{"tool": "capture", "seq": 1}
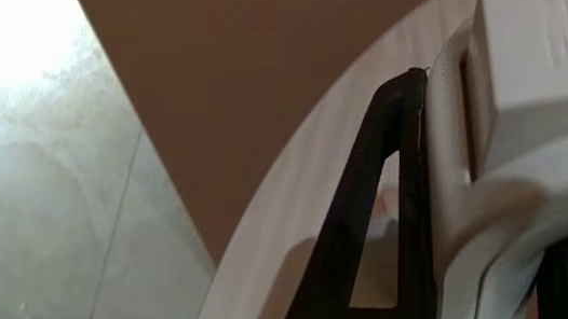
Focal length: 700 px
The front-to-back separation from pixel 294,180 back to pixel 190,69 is 29 cm.
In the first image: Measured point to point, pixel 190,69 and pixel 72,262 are 77 cm apart.
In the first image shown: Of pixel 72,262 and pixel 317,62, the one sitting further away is pixel 72,262.
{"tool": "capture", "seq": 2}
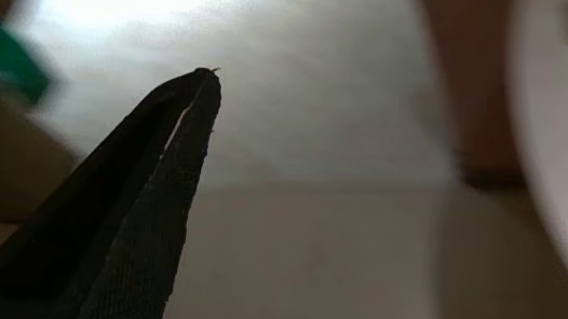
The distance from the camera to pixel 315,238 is 121 cm.
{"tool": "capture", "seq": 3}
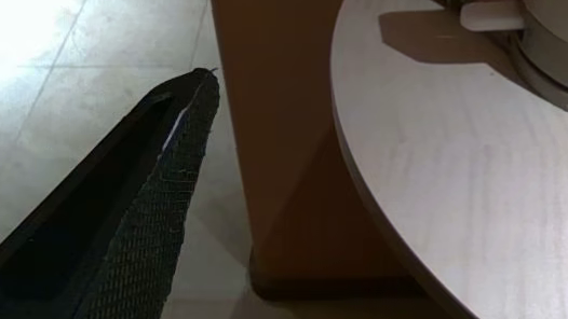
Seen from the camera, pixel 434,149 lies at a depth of 38 cm.
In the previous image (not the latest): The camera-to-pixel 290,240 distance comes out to 123 cm.
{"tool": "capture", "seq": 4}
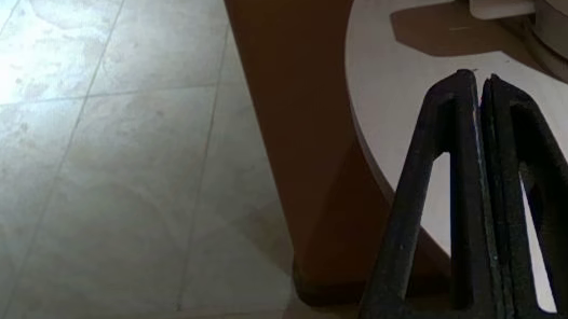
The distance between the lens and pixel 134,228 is 97 cm.
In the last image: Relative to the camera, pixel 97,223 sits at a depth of 99 cm.
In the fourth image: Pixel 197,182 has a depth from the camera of 105 cm.
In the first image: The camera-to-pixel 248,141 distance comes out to 67 cm.
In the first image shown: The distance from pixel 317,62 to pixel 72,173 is 91 cm.
